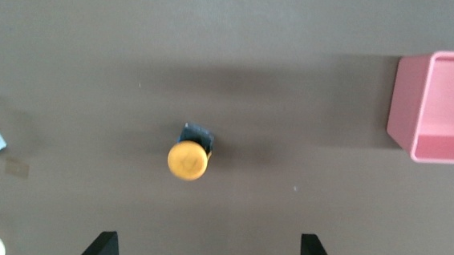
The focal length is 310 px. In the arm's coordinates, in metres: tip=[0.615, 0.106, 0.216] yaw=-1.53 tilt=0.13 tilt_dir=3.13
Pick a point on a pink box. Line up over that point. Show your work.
Pink box: at (403, 107)
Spot straight below the gripper: (223, 134)
Gap right in the picture: about 0.197 m
Gap up in the picture: about 0.037 m
Picture right, in the arm's axes = (cos(yaw), sin(yaw)) = (cos(-1.53), sin(-1.53)) = (0.041, -0.999)
Picture up, in the arm's axes = (-sin(yaw), cos(yaw)) = (0.999, 0.041)
Move = gap right * picture right + gap up * picture up = 0.197 * (0.041, -0.999) + 0.037 * (0.999, 0.041) = (0.045, -0.195) m
Target = tip + move = (0.615, 0.106) + (0.045, -0.195) = (0.660, -0.089) m
Length of the move = sqrt(0.045^2 + (-0.195)^2) = 0.200 m
Lined up to begin with (within 0.02 m)? 0.200 >= 0.02, so no
